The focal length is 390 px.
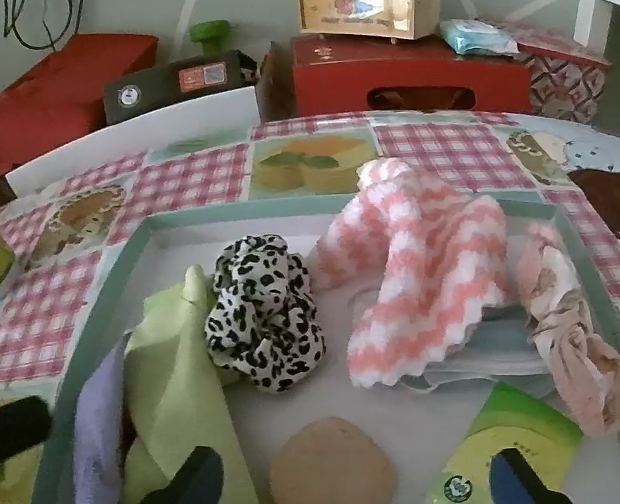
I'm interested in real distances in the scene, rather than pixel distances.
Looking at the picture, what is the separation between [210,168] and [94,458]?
0.954 ft

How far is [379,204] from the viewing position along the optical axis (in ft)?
0.592

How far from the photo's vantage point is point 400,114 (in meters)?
0.407

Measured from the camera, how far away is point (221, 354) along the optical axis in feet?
0.554

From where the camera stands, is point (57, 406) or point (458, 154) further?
point (458, 154)

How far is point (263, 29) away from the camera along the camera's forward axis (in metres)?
0.660

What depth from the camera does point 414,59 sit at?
47.3cm

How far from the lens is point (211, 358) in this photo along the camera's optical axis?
168 millimetres

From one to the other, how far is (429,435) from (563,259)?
103 millimetres

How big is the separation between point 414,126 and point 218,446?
35.2 centimetres

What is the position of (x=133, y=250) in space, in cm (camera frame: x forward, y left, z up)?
(25.5, 12.4, 0.7)

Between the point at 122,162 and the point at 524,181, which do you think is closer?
the point at 524,181

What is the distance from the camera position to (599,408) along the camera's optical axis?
106mm

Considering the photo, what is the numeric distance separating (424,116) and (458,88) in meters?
0.137

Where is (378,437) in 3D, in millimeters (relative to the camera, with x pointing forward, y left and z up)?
(158, -30, -82)

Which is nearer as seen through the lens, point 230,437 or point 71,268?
point 230,437

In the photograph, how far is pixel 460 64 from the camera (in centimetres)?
47.2

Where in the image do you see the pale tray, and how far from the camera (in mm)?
(409, 467), 145 mm
